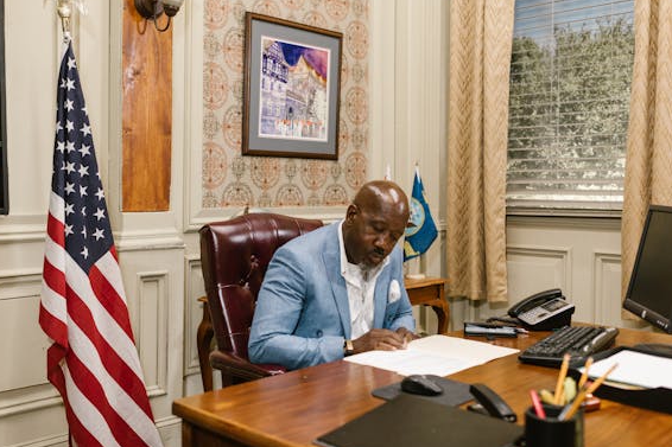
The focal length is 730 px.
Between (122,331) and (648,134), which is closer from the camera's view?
(122,331)

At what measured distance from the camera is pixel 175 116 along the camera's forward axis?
319cm

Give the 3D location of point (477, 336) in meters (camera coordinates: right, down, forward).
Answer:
(0.42, 0.34, 2.15)

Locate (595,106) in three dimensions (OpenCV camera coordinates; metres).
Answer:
(1.40, -0.63, 3.90)

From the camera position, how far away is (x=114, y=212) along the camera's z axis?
3.00 metres

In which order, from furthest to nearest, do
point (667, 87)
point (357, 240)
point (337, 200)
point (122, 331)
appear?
point (337, 200)
point (667, 87)
point (122, 331)
point (357, 240)

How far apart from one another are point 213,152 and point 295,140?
505mm

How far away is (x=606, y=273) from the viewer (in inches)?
149

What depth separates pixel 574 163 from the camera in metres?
3.99

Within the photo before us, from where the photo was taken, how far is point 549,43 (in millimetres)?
4094

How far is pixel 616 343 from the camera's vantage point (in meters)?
2.05

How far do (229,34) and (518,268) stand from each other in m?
2.04

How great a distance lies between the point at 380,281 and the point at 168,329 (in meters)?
1.18

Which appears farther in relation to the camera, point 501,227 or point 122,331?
point 501,227

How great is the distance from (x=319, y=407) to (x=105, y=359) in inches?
55.3

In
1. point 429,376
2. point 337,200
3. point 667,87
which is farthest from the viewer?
point 337,200

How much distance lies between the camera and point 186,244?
3.32 meters

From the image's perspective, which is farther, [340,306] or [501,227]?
[501,227]

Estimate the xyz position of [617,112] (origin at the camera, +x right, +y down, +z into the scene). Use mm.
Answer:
(1488, -588, 3814)

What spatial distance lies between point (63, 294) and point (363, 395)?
1.41 meters

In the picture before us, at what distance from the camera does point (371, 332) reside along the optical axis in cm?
207

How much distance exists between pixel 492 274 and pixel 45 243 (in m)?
2.42

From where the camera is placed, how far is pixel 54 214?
8.30ft
